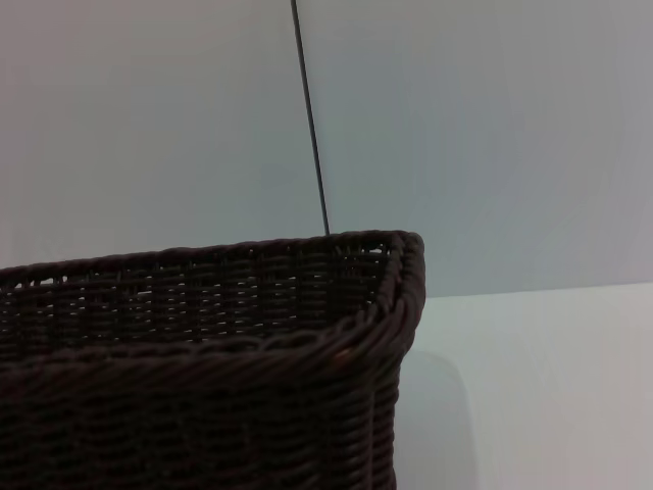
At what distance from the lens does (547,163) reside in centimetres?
48.5

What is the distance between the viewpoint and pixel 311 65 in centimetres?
48.8

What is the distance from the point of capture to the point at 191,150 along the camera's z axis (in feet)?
1.71

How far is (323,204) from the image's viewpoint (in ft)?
1.74

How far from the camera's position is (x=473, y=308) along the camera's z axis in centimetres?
51.9

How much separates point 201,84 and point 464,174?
22.4 centimetres

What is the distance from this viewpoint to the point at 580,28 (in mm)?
443

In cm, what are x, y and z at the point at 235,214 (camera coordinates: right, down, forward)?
(-8.6, -2.8, 54.0)

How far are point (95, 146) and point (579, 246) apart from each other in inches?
16.14

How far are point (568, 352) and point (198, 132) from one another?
333 millimetres

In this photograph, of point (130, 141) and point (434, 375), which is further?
point (130, 141)

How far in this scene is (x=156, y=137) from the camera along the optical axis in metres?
0.52

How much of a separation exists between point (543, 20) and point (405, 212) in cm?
17.6

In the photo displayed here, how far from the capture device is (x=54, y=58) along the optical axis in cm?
50.1

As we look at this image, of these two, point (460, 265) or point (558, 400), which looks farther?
point (460, 265)

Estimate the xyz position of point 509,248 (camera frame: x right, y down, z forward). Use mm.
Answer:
(147, 2, 516)

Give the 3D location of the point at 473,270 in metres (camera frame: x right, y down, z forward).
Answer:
(0.120, 0.020, 0.529)

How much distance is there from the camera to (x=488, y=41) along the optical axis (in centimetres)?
45.8

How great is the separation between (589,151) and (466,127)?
94 mm
